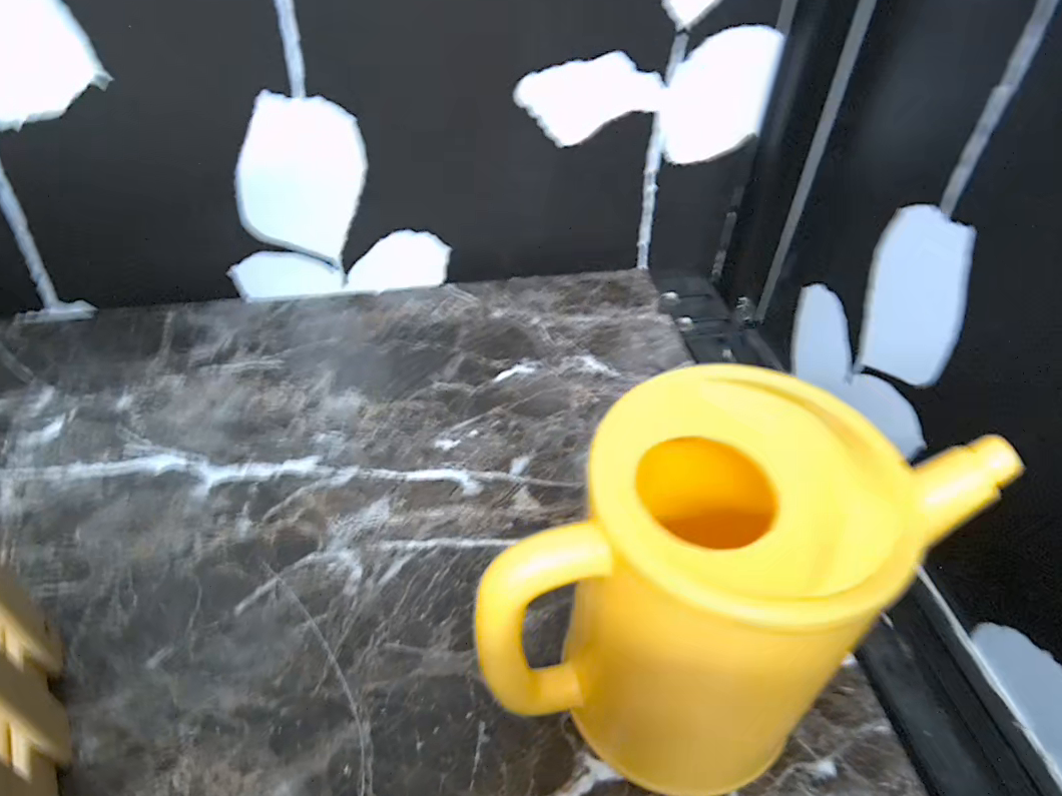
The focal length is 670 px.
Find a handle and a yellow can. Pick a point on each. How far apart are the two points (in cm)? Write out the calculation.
Handle: pixel (570, 555), depth ≈ 19.3 cm
Yellow can: pixel (763, 521), depth ≈ 19.8 cm
Difference across the image ≈ 5.8 cm
Depth difference = 19.8 − 19.3 = 0.5 cm
Total distance = √(difference across the image² + depth difference²) = √(5.8² + 0.5²) = 5.8 cm
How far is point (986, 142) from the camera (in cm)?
31.5
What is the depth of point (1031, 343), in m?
0.306
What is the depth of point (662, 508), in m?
0.218
